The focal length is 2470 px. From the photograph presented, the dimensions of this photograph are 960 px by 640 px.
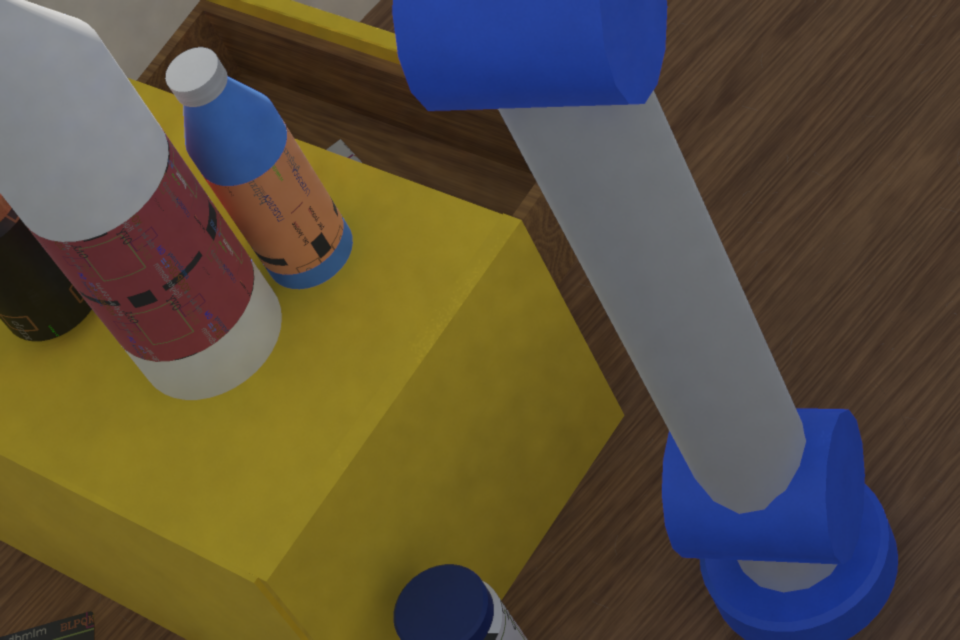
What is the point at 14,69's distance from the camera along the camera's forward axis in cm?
120.7

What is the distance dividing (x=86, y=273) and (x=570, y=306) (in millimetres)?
413

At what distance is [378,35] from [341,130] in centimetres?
9.8

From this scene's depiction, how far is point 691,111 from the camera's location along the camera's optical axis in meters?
1.683

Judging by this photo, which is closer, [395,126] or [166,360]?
[166,360]

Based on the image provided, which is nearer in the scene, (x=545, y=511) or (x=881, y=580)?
(x=881, y=580)

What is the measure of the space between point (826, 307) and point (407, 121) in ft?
0.958

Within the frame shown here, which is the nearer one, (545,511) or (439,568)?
(439,568)

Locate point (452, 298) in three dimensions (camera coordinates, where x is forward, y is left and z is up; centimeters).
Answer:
(138.3, 1.5, 1.2)

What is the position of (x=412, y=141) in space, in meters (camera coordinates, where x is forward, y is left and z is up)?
(1.594, 0.043, 0.115)

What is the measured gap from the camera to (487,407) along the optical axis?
1.432 metres

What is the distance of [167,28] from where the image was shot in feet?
6.740

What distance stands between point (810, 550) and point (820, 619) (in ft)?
0.235

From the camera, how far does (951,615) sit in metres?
1.407

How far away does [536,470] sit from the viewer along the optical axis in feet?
4.910

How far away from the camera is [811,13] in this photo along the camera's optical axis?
1.698 m

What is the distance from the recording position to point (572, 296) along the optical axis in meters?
1.627
